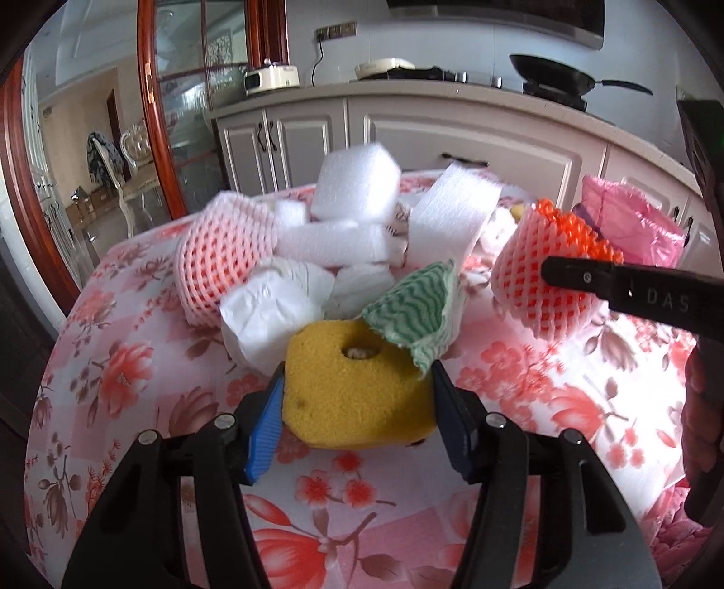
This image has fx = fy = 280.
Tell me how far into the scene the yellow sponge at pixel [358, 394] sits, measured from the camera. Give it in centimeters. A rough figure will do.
11 cm

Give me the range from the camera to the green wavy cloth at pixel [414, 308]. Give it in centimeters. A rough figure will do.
12 cm

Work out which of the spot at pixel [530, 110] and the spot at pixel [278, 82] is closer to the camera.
the spot at pixel [530, 110]

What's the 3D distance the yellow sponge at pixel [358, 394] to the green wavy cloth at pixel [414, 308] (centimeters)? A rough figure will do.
4 cm

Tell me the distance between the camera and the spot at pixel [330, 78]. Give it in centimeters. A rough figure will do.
114 cm

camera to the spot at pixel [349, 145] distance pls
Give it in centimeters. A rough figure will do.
79 cm

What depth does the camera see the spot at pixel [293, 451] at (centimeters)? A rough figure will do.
14 cm

